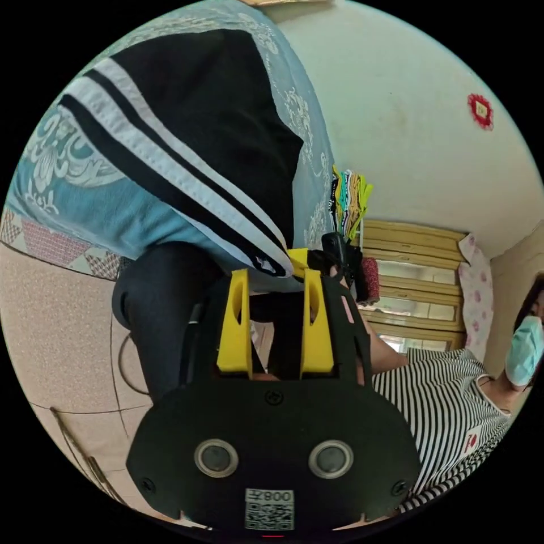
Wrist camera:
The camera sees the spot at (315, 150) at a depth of 58.7 cm.
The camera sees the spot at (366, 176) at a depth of 108.8 cm.
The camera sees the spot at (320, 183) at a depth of 68.6 cm.
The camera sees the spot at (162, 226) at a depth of 13.2 cm.
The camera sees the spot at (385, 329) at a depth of 141.3 cm.
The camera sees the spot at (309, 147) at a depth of 51.1 cm.
